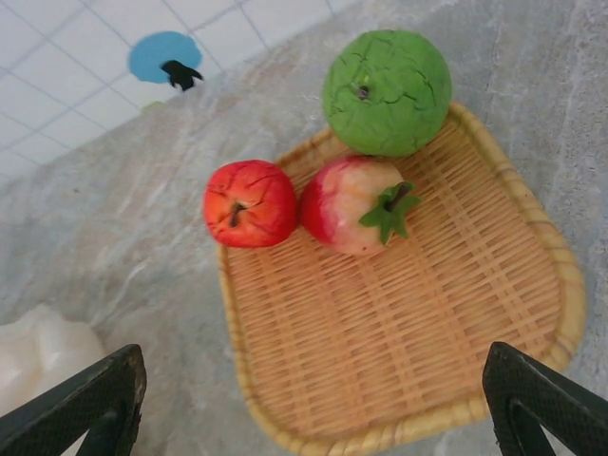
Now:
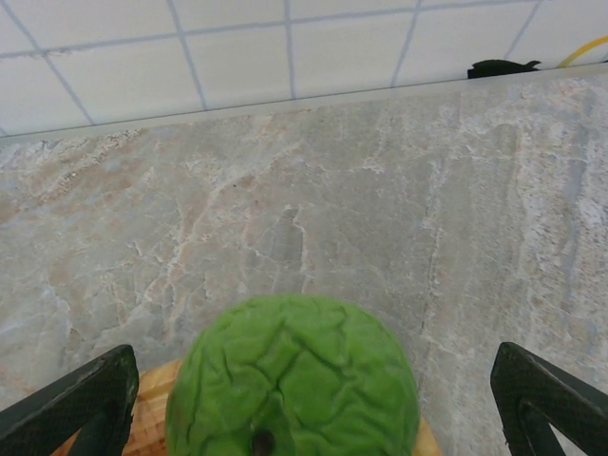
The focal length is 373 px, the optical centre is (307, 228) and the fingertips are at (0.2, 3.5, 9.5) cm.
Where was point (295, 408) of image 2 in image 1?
[374, 62]
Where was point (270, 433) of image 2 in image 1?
[366, 86]
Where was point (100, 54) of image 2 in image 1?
out of view
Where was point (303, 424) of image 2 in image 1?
[377, 67]
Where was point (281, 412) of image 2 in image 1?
[368, 67]
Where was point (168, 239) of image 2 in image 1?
[320, 86]
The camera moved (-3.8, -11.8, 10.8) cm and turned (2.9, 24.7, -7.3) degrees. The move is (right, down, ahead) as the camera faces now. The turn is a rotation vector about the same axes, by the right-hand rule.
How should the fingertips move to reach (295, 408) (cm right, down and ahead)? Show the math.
Match in image 1: (374, 62)
Lens distortion: small
Corrected for the turn = (374, 62) rotated by (-2.9, -24.7, 7.3) degrees = (231, 83)
Disparity in y = 83 − 408 = -325 px
Pixels from centre = 83 − 228 = -145 px
Depth = (focal length × move down − pixels from centre × move ahead) ÷ disparity = (373 × (-11.8) − (-145) × 10.8) ÷ (-325) = (-4401.4 − (-1566)) ÷ (-325) = -2835.4 ÷ (-325) = 8.7 cm
Right of the camera = (x − centre x) × depth ÷ focal length = (295 − 307) × 8.7 ÷ 373 = -0.3 cm
Down from the camera = (y − centre y) × depth ÷ focal length = (408 − 228) × 8.7 ÷ 373 = 4.2 cm
From the fingertips = (right, down, depth) − fingertips = (-0.3, 4.2, 8.7) − (0.2, 3.5, 9.5) = (-0.5, 0.7, -0.8) cm
Between the fingers? yes
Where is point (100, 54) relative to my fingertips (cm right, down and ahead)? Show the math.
Match in image 1: out of view, so can't triangulate
Depth ≈ 20.7 cm
Right of the camera ≈ -11.7 cm
Down from the camera ≈ -9.8 cm
From the fingertips = (right, down, depth) − fingertips = (-11.7, -9.8, 20.7) − (0.2, 3.5, 9.5) = (-11.9, -13.3, 11.2) cm
Between the fingers? no
